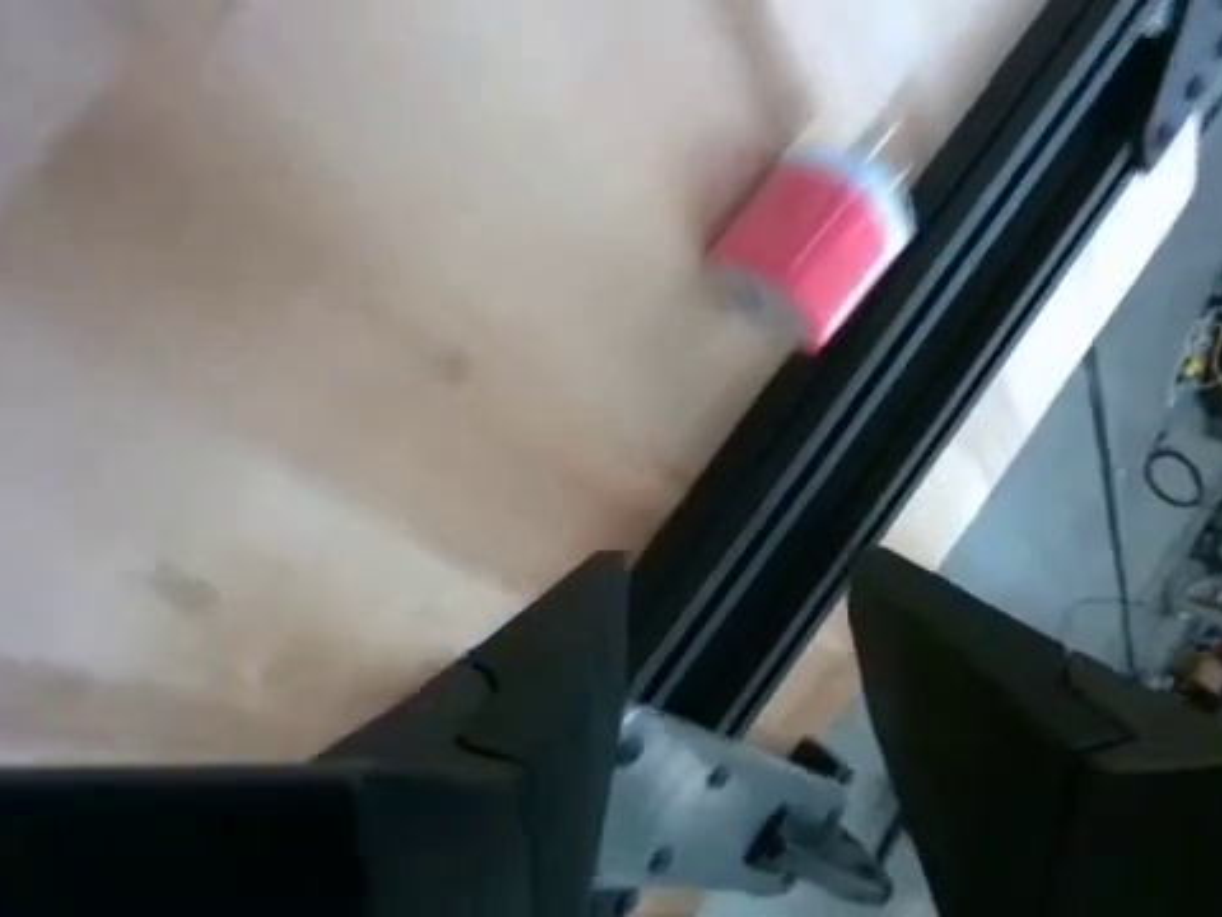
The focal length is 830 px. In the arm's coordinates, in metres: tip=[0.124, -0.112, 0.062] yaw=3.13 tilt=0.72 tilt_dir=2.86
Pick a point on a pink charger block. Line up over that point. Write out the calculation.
Pink charger block: at (813, 240)
Where the gripper would land: (468, 387)
Offset right in the picture ≈ 0.071 m
Offset up in the picture ≈ 0.021 m
Picture right, in the arm's axes = (cos(yaw), sin(yaw)) = (cos(3.13), sin(3.13)) = (-1.000, 0.012)
Picture up, in the arm's axes = (-sin(yaw), cos(yaw)) = (-0.012, -1.000)
Move = offset right × picture right + offset up × picture up = 0.071 × (-1.000, 0.012) + 0.021 × (-0.012, -1.000) = (-0.071, -0.020) m
Goal = tip + move = (0.124, -0.112) + (-0.071, -0.020) = (0.053, -0.132) m
Length of the move = √((-0.071)² + (-0.020)²) = 0.074 m
Already lined up (within 0.02 m)? 0.074 ≥ 0.02, so no
